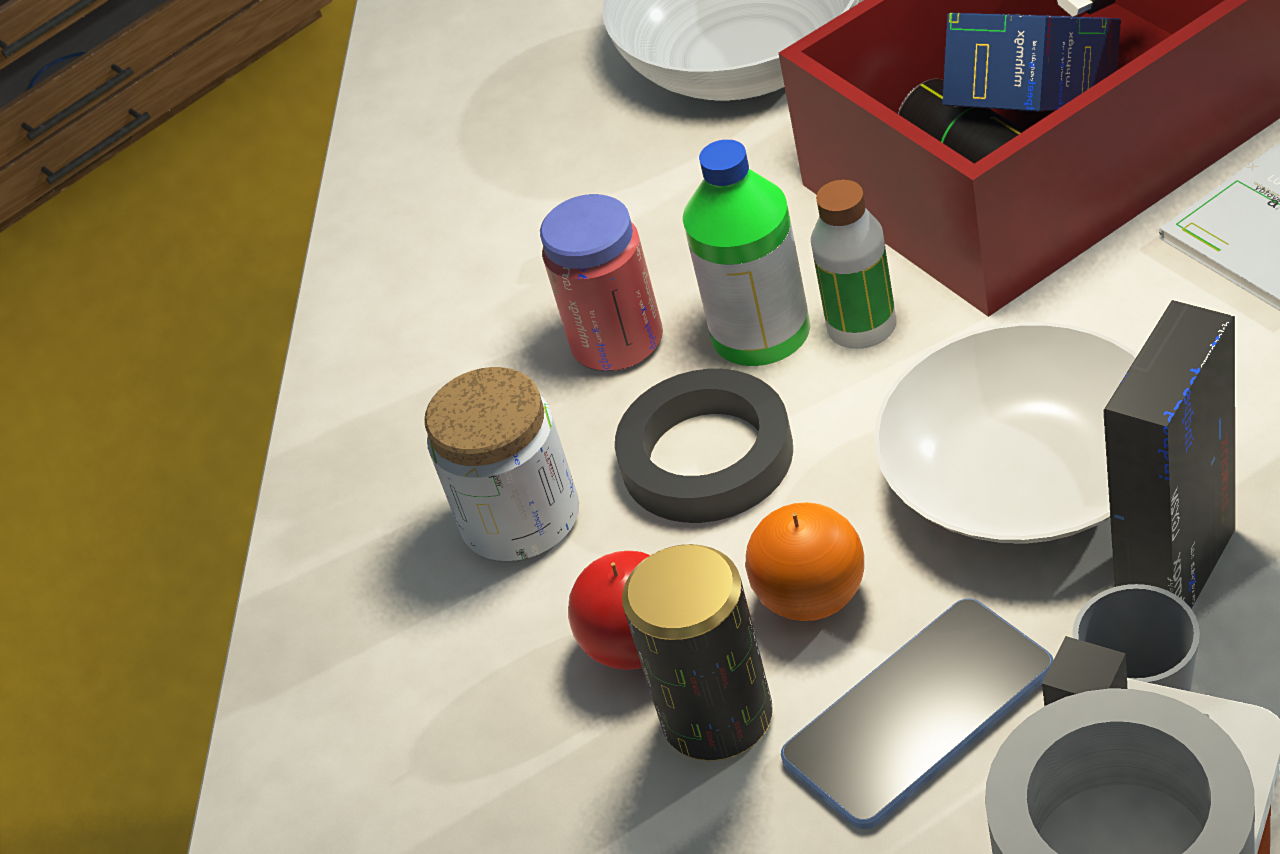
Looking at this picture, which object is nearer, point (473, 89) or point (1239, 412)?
point (1239, 412)

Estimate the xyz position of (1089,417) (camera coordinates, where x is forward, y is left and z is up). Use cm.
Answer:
(138.1, -28.1, 0.6)

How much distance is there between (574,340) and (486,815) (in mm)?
359

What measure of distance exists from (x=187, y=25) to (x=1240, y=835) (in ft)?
7.870

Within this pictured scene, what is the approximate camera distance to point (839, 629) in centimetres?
131.4

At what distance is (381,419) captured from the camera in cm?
151.6

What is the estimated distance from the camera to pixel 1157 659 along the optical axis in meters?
1.211

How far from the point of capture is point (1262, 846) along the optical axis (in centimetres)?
104.2

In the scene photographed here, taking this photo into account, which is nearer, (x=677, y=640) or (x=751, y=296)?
(x=677, y=640)

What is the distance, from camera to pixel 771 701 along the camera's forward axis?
1.276 metres

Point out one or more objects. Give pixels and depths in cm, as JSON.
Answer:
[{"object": "bottle", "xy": [745, 260], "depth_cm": 141.2}, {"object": "bowl", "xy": [714, 41], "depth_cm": 173.1}]

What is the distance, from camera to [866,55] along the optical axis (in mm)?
1550

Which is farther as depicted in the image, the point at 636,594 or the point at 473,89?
the point at 473,89

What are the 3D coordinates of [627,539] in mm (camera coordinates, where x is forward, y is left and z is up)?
(1396, 8, -71)

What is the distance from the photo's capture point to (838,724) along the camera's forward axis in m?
1.257

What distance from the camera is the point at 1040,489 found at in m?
1.353

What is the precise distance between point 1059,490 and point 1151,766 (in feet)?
1.295

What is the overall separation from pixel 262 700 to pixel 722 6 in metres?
0.701
